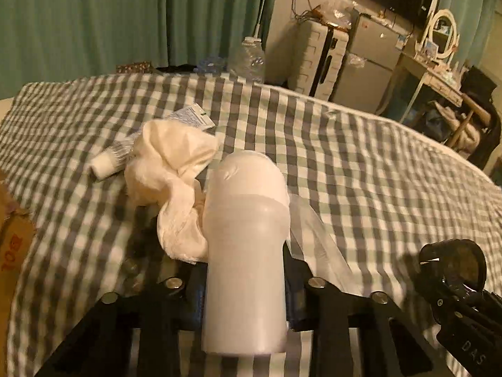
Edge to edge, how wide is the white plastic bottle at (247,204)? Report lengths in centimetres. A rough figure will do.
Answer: 3 cm
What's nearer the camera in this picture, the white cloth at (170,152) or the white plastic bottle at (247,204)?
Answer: the white plastic bottle
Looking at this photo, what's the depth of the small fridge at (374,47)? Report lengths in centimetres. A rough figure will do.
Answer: 101 cm
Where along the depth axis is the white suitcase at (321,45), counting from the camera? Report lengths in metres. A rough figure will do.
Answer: 1.07 m
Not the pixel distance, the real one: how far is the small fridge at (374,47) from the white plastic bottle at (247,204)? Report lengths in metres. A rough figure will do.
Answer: 1.55 m
